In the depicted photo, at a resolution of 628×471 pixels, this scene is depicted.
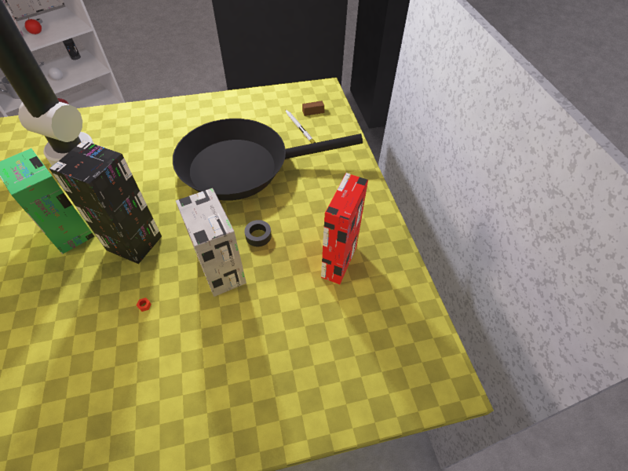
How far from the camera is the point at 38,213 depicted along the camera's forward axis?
2.187ft

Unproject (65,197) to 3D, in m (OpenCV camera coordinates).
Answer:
(-0.423, -0.065, 0.682)

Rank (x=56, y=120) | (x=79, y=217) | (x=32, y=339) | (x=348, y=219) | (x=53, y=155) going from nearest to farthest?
(x=348, y=219) < (x=32, y=339) < (x=79, y=217) < (x=56, y=120) < (x=53, y=155)

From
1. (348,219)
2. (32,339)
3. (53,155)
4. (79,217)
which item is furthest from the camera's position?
(53,155)

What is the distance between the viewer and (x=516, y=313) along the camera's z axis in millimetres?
799

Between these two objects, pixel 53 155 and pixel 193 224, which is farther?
pixel 53 155

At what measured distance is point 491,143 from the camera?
0.79 meters

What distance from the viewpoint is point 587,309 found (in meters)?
0.62

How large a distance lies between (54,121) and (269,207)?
453 mm

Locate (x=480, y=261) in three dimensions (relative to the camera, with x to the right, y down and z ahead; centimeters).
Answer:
(37.2, 5.9, 89.8)

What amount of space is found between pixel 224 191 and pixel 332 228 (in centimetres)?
33.6

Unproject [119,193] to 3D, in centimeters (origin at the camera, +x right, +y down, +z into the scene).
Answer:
(-30.6, -6.6, 63.1)

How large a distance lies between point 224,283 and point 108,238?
221mm

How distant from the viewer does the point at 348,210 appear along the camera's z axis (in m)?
0.58

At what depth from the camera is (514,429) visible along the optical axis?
0.88 meters

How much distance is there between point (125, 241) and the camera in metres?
0.68

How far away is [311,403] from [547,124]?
0.57m

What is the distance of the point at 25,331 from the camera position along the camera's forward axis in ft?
2.15

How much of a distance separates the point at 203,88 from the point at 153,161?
1.99 meters

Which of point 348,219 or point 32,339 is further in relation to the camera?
point 32,339

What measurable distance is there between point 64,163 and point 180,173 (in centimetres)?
25.9

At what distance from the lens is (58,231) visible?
71.2 cm
